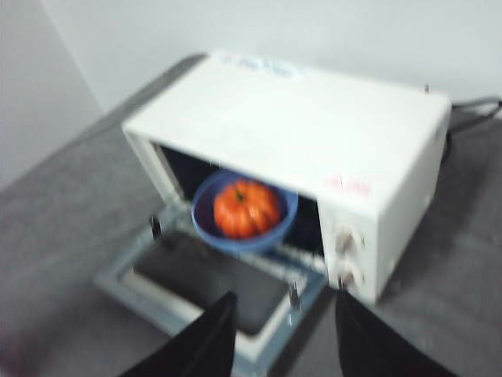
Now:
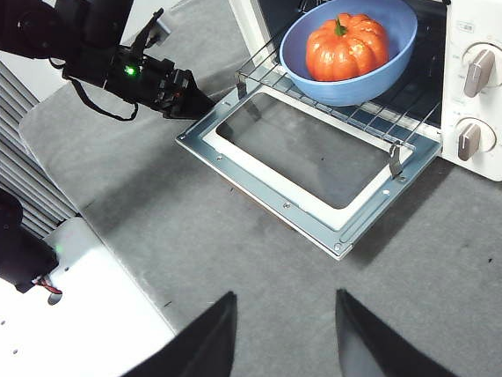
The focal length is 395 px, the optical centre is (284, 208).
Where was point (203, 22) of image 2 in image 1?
[110, 153]
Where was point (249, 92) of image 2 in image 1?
[163, 231]
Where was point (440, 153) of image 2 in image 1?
[327, 284]
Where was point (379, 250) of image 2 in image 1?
[289, 370]
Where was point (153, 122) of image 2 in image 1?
[66, 258]
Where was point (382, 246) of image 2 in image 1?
[292, 365]
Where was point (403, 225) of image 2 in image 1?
[306, 344]
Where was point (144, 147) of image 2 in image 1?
[58, 285]
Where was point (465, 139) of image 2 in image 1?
[342, 278]
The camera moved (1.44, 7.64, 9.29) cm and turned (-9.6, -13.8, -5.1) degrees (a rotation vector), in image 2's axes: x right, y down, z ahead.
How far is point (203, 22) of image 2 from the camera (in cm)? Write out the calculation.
Match in image 1: (110, 153)
Lens distortion: small
Without the rotation = (110, 153) rotated by (9.6, 13.8, 5.1) degrees = (218, 79)
Shift in y = 79 - 22 = 57 px
Pixels from centre = 79 - 208 = -129 px
Depth = (focal length * move down - pixels from centre * move ahead) / shift = (395 * 7.64 - (-129) * 9.29) / 57 = (3017.8 - (-1198.41)) / 57 = 4216.21 / 57 = 74.0 cm
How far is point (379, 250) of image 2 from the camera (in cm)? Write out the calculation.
Match in image 1: (289, 370)
Lens distortion: small
Without the rotation = (289, 370) rotated by (9.6, 13.8, 5.1) degrees = (372, 304)
Shift in y = 304 - 250 = 54 px
Pixels from centre = 304 - 208 = 96 px
Depth = (focal length * move down - pixels from centre * move ahead) / shift = (395 * 7.64 - 96 * 9.29) / 54 = (3017.8 - 891.84) / 54 = 2125.96 / 54 = 39.4 cm
